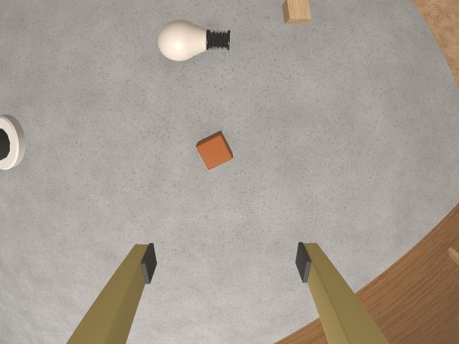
The displacement from the fingertips to the cube near (214,150) in the end-effector frame is 13 mm to the left, 8 mm up and 195 mm forward.
The displacement from the fingertips to the bulb near (189,40) in the end-effector frame is 38 mm to the left, 135 mm up and 182 mm forward.
The displacement from the fingertips to the cube near (296,11) in the end-effector frame is 83 mm to the right, 180 mm up and 203 mm forward.
